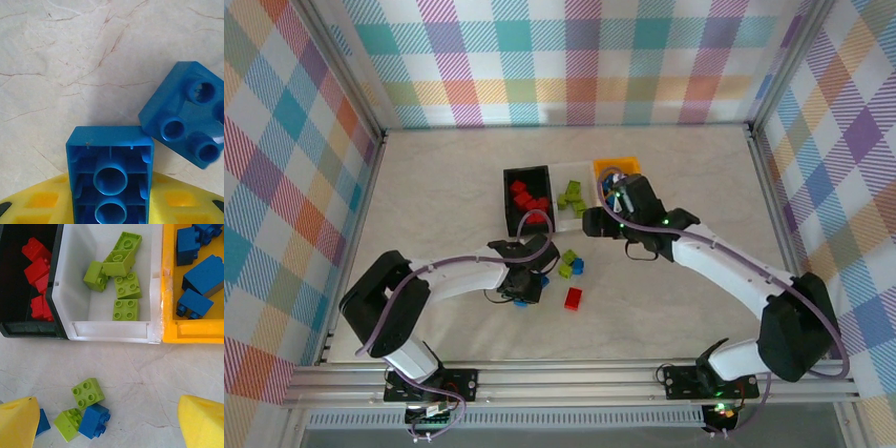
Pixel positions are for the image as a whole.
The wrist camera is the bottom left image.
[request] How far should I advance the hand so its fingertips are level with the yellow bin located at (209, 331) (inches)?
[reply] Around 3.9 inches
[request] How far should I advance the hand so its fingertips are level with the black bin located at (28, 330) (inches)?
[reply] Around 7.1 inches
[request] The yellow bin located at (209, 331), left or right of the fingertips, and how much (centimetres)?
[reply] Right by 10.3 centimetres
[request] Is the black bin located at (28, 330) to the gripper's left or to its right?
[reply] Left
